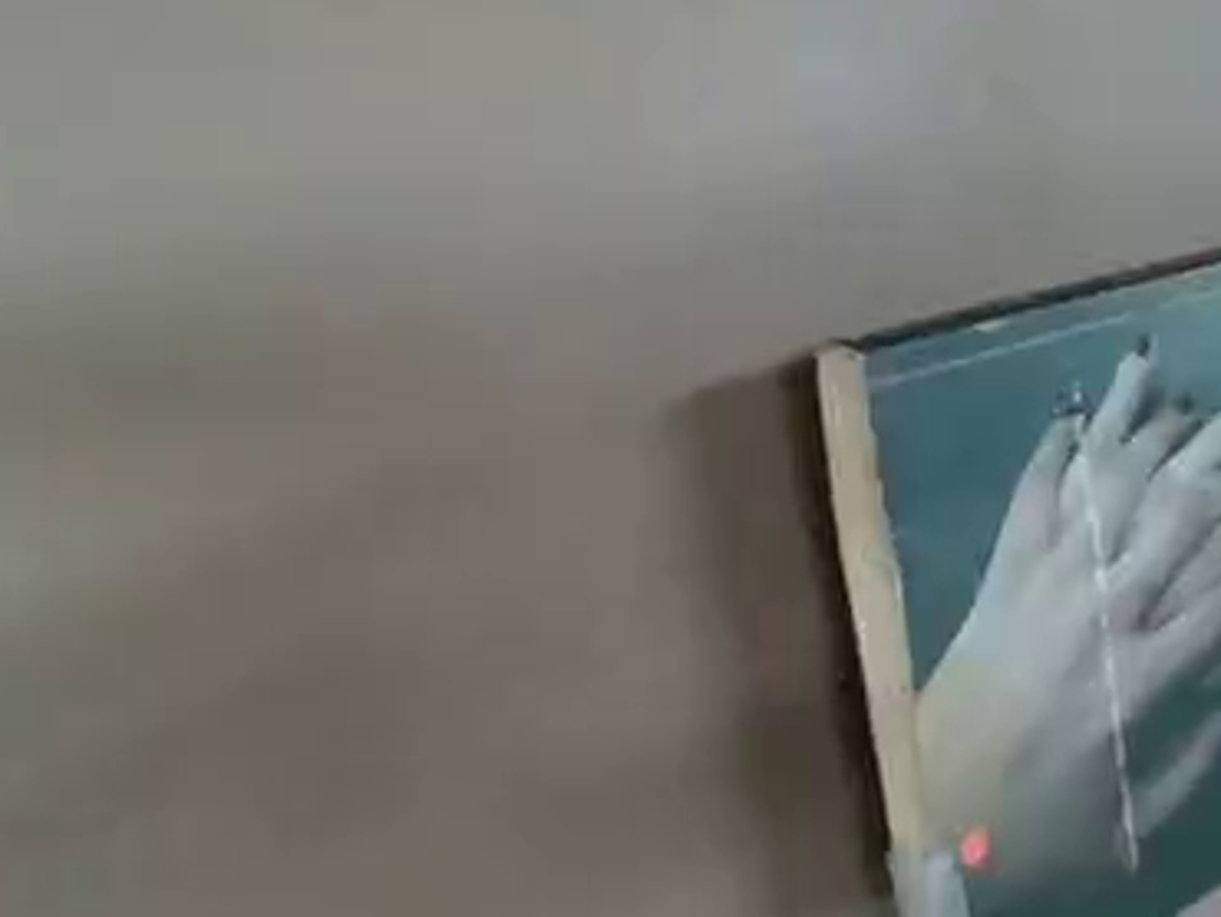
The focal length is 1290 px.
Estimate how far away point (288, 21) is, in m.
0.223
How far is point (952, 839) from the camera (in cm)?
28.5
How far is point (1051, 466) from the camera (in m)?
0.294
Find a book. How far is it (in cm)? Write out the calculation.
Location: (1123, 499)
Endpoints: (1099, 284), (1200, 899)
Apparent size = √((1200 − 1099)² + (899 − 284)²) = 623 px
Physical size ≈ 16.4 cm
Distance from the camera = focal length × physical size ÷ apparent size = 1290 × 16.4 ÷ 623 = 34.0 cm
